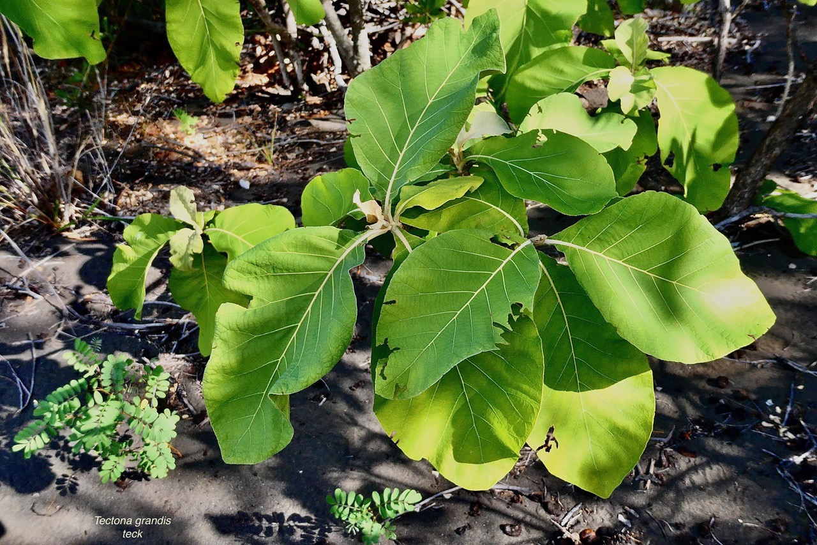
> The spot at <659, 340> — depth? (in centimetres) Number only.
80.7
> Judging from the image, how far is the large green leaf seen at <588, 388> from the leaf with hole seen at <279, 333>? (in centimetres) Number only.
49.9
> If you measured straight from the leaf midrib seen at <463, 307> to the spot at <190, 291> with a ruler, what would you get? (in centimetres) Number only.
72.5
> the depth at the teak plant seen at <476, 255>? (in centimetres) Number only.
82.5
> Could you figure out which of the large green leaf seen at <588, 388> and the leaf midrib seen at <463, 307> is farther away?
large green leaf
